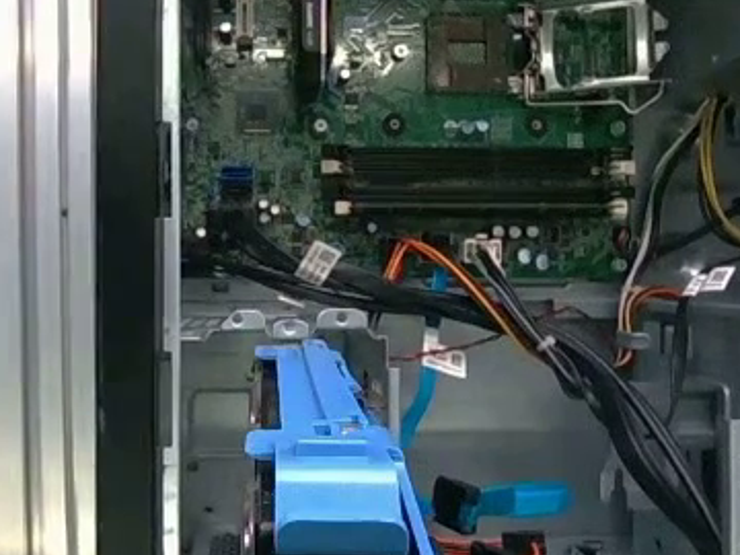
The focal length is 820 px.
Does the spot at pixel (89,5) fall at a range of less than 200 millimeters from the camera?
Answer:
No.
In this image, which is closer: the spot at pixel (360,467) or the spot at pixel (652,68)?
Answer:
The spot at pixel (360,467).
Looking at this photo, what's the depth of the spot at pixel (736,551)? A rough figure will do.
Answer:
304 millimeters.
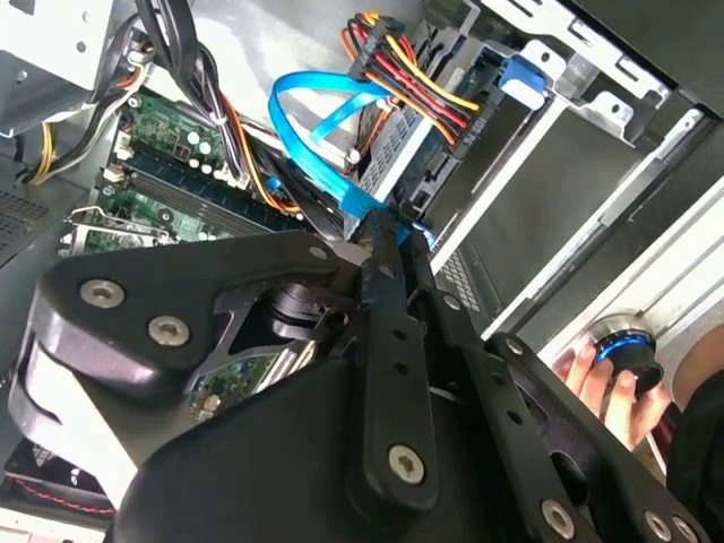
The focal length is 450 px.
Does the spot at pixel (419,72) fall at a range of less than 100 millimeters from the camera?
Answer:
No.
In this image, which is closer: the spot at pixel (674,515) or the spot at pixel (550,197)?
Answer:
The spot at pixel (674,515).
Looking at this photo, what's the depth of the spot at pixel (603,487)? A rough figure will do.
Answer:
87 millimeters.
